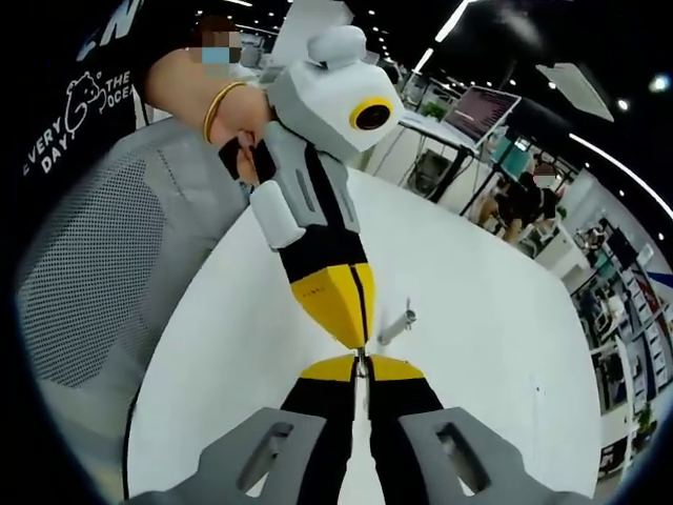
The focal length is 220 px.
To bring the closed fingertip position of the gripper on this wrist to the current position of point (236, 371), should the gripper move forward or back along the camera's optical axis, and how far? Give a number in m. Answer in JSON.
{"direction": "forward", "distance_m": 0.043}

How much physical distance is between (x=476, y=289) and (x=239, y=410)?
0.416 meters

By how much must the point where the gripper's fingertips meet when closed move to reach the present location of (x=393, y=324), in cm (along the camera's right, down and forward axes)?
(4.1, 0.8, 9.6)

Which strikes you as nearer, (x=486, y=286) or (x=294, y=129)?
(x=294, y=129)

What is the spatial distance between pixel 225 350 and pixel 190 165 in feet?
0.767

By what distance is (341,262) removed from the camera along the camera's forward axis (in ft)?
0.351

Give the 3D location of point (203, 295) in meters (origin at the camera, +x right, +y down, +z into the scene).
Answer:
(-0.161, 0.041, 0.204)

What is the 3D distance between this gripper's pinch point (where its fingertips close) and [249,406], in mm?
121

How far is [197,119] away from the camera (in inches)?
4.83

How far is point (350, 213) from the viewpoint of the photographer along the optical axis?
0.147m

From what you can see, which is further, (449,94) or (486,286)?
(449,94)

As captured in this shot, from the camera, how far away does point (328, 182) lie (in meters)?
0.139

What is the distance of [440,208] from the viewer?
0.543 metres

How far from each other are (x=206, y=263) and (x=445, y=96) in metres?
5.269

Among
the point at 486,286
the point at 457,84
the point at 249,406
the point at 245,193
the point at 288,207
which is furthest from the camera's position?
the point at 457,84

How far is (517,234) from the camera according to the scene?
178.6cm

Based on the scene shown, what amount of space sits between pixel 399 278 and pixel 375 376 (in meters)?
0.244

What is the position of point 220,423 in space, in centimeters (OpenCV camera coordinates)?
(-11.4, 14.6, 12.9)

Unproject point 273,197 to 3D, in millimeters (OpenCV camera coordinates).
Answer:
(-34, -27, 93)

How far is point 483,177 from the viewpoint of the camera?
166.2 cm

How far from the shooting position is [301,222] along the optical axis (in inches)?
3.80

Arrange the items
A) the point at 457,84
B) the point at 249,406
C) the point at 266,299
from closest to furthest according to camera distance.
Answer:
the point at 249,406
the point at 266,299
the point at 457,84

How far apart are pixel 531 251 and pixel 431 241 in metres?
3.528

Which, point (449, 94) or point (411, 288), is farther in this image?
point (449, 94)

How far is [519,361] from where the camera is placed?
286mm

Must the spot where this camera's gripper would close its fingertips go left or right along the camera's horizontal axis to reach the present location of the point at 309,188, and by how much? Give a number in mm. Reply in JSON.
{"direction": "left", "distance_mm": 25}

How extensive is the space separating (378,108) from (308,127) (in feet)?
0.139
